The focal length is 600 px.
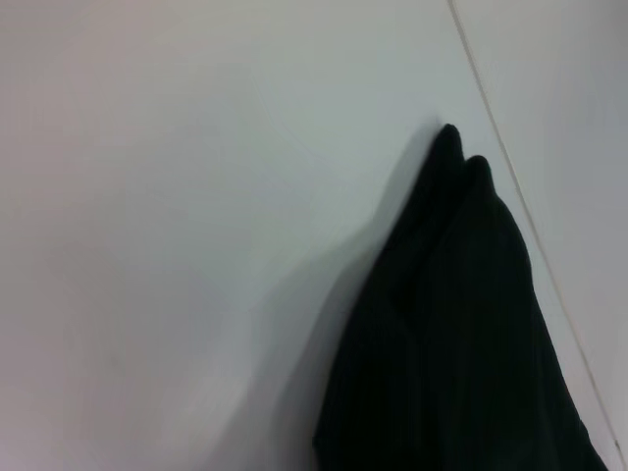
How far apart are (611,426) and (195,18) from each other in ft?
1.729

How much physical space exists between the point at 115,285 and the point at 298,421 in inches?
3.29

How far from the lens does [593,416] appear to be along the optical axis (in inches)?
19.42

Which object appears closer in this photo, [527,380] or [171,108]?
[171,108]

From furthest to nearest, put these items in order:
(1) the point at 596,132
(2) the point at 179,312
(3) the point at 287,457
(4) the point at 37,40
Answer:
(1) the point at 596,132 → (3) the point at 287,457 → (2) the point at 179,312 → (4) the point at 37,40

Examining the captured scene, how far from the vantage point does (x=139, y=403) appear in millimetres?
151

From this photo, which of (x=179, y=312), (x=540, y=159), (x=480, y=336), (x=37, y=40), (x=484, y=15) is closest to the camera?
(x=37, y=40)

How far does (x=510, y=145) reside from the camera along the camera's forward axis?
38.0 centimetres

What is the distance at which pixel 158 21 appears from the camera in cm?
16.3

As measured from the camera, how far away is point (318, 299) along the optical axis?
0.694ft

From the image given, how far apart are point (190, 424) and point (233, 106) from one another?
9.4 centimetres

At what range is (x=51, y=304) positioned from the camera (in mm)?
134

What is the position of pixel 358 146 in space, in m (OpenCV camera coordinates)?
(0.021, -0.037, 0.239)

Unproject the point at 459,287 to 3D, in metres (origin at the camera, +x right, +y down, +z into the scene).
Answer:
(0.060, 0.019, 0.237)

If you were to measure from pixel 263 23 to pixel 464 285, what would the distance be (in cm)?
12.5

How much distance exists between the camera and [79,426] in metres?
0.138

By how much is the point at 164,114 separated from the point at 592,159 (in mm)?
490

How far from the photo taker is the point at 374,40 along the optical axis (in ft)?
0.834

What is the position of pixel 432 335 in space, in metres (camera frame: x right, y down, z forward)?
(0.046, 0.036, 0.221)

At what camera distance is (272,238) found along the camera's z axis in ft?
0.638

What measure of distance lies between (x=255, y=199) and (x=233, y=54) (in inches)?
1.78

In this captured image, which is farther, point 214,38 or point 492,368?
point 492,368
